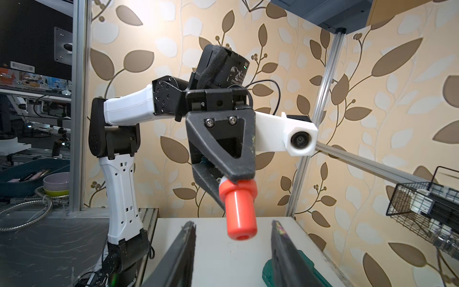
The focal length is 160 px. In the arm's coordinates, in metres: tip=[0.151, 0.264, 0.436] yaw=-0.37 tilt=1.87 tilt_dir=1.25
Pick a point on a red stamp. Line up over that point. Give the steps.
Red stamp: at (239, 211)
Spot straight below the gripper: (234, 232)
Gap right in the picture ≈ 0.002 m
Gap up in the picture ≈ 0.002 m
Picture right, in the arm's axes = (cos(yaw), sin(yaw)) = (cos(-0.37), sin(-0.37)) = (0.932, -0.362)
Picture up, in the arm's axes = (-sin(yaw), cos(yaw)) = (0.362, 0.932)
Move = gap right × picture right + gap up × picture up = 0.002 × (0.932, -0.362) + 0.002 × (0.362, 0.932) = (0.003, 0.001) m
Target = tip + move = (0.151, 0.264) + (0.003, 0.001) = (0.154, 0.265) m
Length of the move = √(0.003² + 0.001²) = 0.003 m
Lined up to begin with (within 0.02 m)? 0.003 < 0.02, so yes
